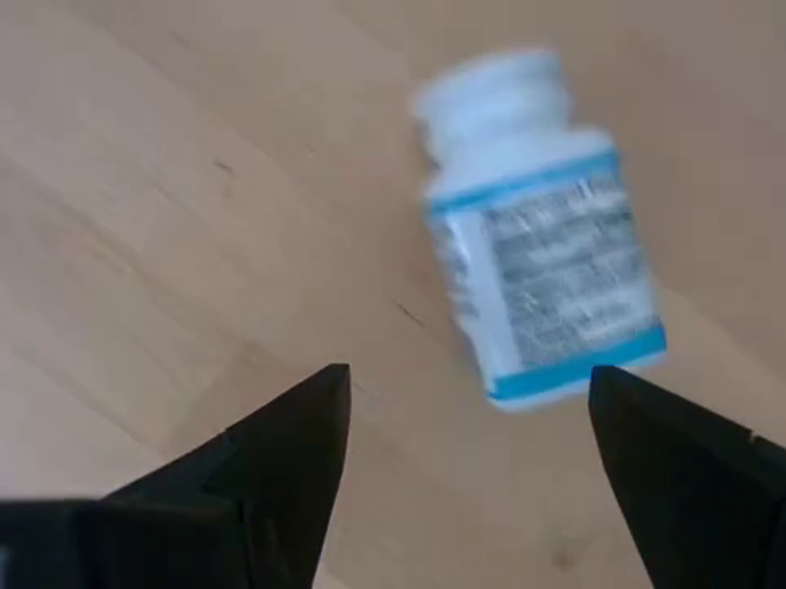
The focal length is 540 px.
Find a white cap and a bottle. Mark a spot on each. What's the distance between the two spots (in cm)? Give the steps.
White cap: pixel (501, 90), depth: about 14.0 cm
Bottle: pixel (526, 210), depth: about 13.4 cm
Gap in the image plane: about 3.3 cm
Depth gap = 14.0 - 13.4 = 0.6 cm
Total distance = sqrt(gap in the image plane^2 + depth gap^2) = sqrt(3.3^2 + 0.6^2) = 3.4 cm
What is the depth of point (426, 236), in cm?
16.3
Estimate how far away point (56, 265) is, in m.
0.159
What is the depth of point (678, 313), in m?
0.168
